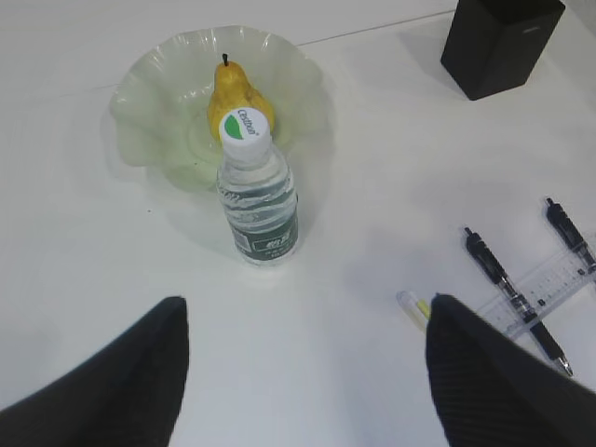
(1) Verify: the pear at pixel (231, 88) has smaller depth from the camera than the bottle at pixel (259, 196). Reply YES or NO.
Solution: NO
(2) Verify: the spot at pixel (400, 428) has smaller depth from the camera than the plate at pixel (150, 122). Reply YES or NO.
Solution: YES
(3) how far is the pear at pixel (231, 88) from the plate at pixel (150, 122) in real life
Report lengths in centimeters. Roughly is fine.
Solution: Roughly 11 centimeters in a straight line.
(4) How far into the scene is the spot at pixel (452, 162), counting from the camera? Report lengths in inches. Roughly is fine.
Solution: It's roughly 19 inches from the lens.
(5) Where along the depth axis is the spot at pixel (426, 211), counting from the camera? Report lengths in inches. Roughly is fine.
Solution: Depth: 18 inches.
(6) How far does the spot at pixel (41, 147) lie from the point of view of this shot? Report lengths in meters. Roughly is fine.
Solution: Around 0.51 meters.
